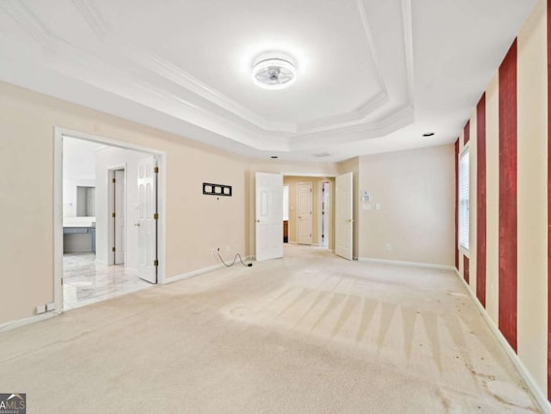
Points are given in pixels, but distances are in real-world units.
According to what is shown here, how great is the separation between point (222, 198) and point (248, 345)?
138 inches

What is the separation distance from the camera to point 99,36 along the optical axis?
7.74 feet

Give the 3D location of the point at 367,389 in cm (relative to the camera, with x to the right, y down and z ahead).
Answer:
(60, 120, 169)

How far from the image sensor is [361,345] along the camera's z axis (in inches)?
87.8

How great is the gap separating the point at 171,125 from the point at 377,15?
2986mm

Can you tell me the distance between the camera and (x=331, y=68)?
297cm

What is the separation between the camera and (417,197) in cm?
532

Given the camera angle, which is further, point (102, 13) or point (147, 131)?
point (147, 131)

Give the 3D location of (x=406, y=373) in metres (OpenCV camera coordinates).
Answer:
(0.94, 1.20, 1.85)

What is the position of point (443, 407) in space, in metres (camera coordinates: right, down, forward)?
(1.00, 1.20, 1.54)

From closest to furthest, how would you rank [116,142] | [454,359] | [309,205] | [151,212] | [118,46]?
[454,359] → [118,46] → [116,142] → [151,212] → [309,205]

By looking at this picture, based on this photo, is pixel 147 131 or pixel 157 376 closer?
pixel 157 376

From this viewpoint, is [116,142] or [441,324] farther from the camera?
[116,142]

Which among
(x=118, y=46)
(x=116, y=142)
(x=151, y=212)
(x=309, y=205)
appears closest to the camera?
(x=118, y=46)

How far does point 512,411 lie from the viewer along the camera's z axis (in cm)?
151

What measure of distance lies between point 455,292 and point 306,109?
3.53 m

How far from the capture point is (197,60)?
9.19 feet

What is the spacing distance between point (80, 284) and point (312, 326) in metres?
3.72

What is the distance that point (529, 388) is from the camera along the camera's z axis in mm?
1687

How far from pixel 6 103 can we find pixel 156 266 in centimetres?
263

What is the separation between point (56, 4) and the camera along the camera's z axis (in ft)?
6.52

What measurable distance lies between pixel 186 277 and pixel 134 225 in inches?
56.8

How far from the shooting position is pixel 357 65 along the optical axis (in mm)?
2881
